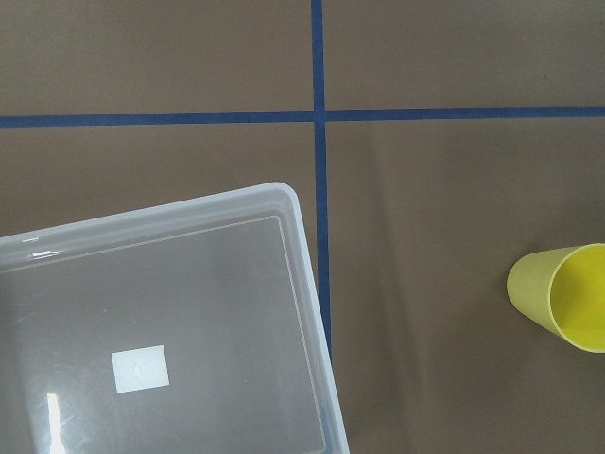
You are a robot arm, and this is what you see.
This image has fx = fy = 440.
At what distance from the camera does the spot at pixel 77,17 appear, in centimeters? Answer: About 37.8 cm.
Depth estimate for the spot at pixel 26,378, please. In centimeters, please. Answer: About 36.9 cm.
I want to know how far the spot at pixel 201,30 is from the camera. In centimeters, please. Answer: About 38.2 cm.
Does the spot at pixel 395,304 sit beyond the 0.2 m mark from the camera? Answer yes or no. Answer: Yes.
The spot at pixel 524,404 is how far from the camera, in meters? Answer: About 0.386 m.
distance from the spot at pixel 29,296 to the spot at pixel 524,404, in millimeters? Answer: About 437 mm.
